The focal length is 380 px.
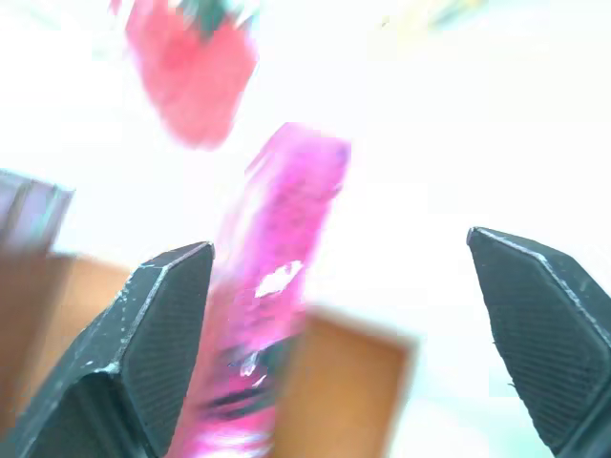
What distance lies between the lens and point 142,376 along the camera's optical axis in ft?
0.207

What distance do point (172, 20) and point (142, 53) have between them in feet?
0.152

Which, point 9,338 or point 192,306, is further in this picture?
point 9,338

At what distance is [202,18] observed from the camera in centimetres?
38.4

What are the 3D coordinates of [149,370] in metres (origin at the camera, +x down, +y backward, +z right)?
(0.025, -0.065, -0.027)

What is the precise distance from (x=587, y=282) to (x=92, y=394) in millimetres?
87

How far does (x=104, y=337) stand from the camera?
6.1 cm

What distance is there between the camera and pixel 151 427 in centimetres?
6.5

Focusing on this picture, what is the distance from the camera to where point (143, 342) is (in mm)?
64

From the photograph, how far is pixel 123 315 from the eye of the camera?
64 millimetres

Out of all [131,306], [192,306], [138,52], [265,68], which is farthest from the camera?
[265,68]

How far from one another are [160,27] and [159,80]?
4.8cm

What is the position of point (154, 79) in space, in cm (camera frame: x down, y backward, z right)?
(-14.7, -36.3, -14.8)

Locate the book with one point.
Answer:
[277, 277]

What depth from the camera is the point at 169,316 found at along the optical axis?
7.3 centimetres

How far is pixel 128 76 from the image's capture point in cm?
34.5

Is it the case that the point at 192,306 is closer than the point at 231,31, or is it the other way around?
the point at 192,306
